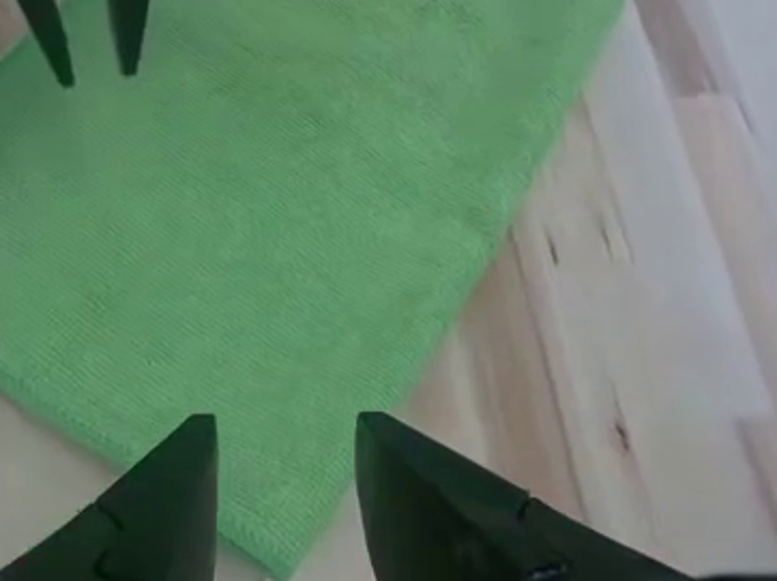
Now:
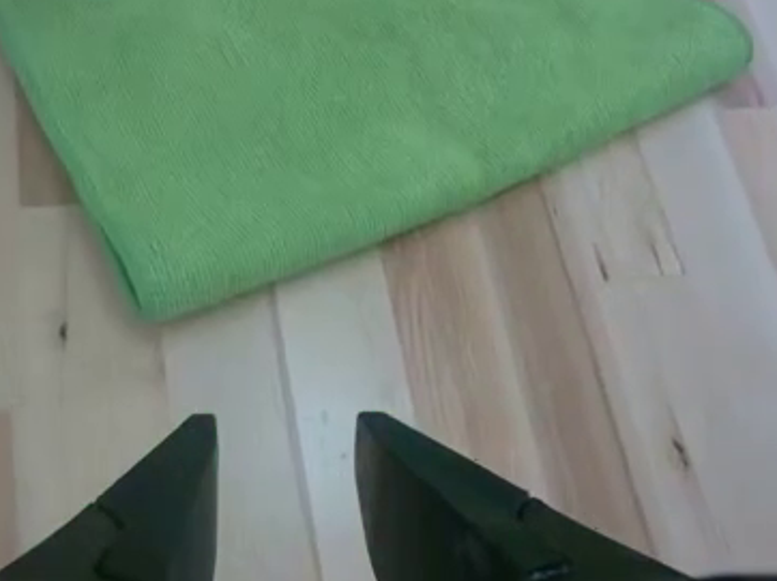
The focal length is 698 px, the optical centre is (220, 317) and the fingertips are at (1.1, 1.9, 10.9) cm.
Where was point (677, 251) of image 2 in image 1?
[626, 236]
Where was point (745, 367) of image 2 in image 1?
[688, 353]
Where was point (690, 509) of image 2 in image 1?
[628, 490]
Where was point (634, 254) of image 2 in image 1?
[584, 236]
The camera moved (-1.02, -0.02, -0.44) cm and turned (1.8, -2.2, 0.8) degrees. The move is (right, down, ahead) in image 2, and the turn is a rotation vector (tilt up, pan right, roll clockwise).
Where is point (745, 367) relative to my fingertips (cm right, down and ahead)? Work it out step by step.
Same point in image 1: (688, 353)
Lens distortion: small, but the point shifts too little to triangulate reliably
Estimated depth ≈ 27.3 cm
Right of the camera ≈ 20.8 cm
Down from the camera ≈ 2.0 cm
From the fingertips = (right, down, depth) − fingertips = (20.8, 2.0, 27.3) − (1.1, 1.9, 10.9) = (19.7, 0.1, 16.4) cm
Would closing now pinch that exact spot? no
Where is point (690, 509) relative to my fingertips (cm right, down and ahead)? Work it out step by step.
Same point in image 1: (628, 490)
Lens distortion: small, but the point shifts too little to triangulate reliably
Estimated depth ≈ 24.9 cm
Right of the camera ≈ 17.0 cm
Down from the camera ≈ 6.9 cm
From the fingertips = (right, down, depth) − fingertips = (17.0, 6.9, 24.9) − (1.1, 1.9, 10.9) = (15.9, 5.0, 14.0) cm
Would closing now pinch that exact spot? no
